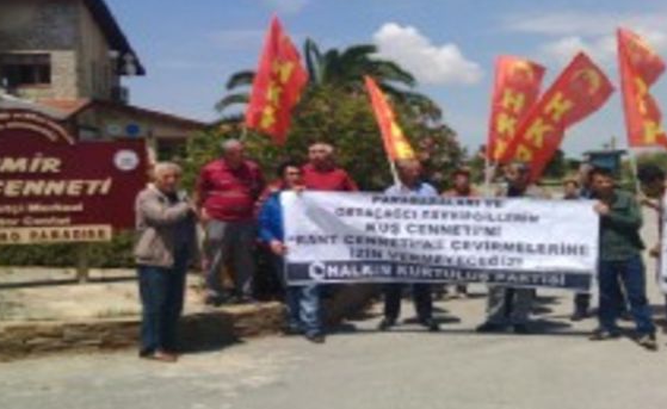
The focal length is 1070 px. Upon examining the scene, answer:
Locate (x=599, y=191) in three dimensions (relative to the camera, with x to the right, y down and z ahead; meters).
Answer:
(2.53, -0.13, 10.17)

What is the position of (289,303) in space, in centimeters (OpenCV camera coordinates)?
(-43, 95, 1028)

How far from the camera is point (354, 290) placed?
1201 centimetres

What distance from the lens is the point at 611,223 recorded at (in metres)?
9.89

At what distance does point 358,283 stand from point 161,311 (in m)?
2.41

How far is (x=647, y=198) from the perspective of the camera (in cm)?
1078

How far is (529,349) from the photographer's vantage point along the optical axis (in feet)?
31.3

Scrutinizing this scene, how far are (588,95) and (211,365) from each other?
19.7ft

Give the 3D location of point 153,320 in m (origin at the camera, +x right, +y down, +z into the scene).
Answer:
(-1.50, 0.97, 8.90)

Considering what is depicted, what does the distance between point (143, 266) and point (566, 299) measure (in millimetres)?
6307

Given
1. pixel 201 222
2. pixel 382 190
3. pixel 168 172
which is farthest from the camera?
pixel 382 190

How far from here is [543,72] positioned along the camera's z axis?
13.2 metres

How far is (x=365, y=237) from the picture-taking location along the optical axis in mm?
10561

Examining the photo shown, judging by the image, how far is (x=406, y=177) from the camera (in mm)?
10900

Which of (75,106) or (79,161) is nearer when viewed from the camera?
(79,161)

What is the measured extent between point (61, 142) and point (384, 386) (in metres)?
5.87

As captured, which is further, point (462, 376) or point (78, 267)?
point (78, 267)

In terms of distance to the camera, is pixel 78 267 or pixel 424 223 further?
pixel 78 267

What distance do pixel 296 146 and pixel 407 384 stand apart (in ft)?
25.2

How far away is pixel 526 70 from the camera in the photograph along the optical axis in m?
13.2

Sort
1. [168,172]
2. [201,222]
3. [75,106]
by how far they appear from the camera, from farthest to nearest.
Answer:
1. [75,106]
2. [201,222]
3. [168,172]

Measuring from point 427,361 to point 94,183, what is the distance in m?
5.05

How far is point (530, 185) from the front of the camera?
11.6 metres
